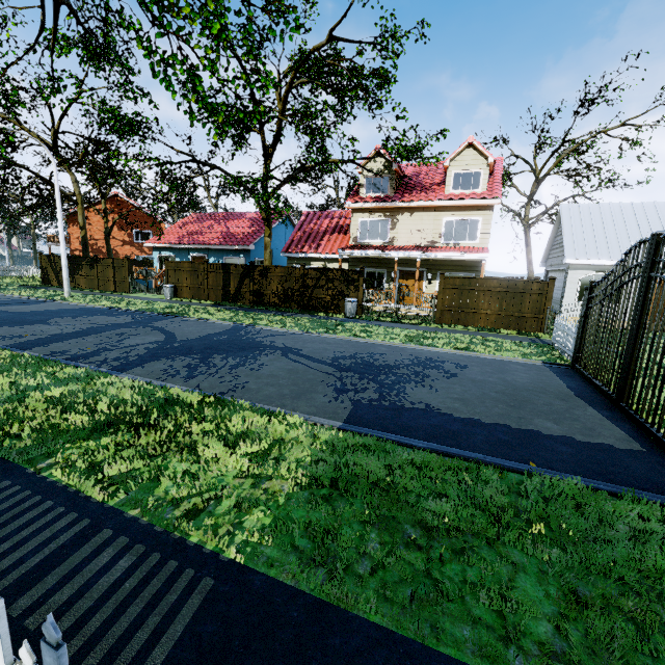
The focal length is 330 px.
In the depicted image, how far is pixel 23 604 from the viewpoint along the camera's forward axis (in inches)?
92.0

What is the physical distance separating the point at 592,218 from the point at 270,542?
2251cm

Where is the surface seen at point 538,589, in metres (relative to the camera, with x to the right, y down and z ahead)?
(1.66, 2.07, 2.68)

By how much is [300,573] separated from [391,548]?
847 millimetres

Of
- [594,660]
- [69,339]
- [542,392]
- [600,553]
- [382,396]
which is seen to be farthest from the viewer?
[69,339]

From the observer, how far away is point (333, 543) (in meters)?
3.01

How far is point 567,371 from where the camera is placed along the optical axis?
375 inches

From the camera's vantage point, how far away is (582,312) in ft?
31.2

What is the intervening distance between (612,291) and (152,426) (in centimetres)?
1000

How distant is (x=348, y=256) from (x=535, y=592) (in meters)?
19.2

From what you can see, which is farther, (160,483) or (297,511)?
(160,483)

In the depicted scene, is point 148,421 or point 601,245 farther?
point 601,245

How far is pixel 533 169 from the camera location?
3058 centimetres

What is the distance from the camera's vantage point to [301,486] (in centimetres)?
381

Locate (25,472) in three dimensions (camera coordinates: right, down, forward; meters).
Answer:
(-3.47, 1.58, 3.75)

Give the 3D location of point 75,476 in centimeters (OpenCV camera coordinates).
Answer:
(-280, 157, 362)

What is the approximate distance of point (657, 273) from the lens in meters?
6.08

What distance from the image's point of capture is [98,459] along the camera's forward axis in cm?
409

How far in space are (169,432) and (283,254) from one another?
65.5 feet

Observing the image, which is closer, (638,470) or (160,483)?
(160,483)

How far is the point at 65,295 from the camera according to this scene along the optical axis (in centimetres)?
2066

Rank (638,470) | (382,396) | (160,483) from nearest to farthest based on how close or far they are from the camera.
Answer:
1. (160,483)
2. (638,470)
3. (382,396)

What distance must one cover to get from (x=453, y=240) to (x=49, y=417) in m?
18.8
